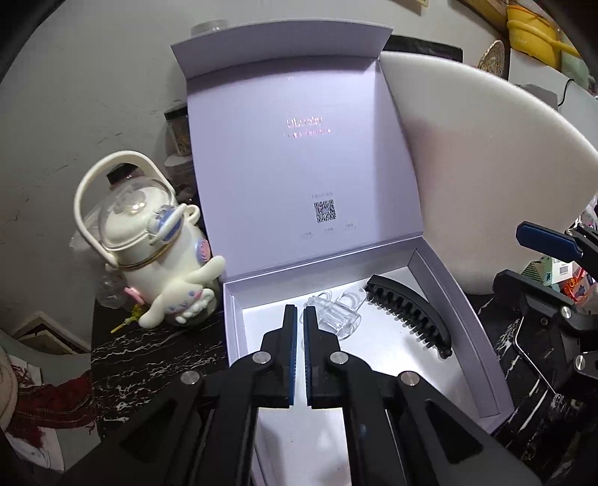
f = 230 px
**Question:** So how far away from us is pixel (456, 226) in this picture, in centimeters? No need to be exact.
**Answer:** 21 centimeters

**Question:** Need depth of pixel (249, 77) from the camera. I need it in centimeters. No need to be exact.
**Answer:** 18 centimeters

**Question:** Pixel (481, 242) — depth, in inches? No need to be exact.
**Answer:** 8 inches

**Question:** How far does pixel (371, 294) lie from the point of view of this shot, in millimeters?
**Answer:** 244 millimeters

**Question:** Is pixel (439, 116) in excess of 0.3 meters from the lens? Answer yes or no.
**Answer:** No

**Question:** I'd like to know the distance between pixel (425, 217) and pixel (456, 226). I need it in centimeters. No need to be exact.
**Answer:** 4 centimeters

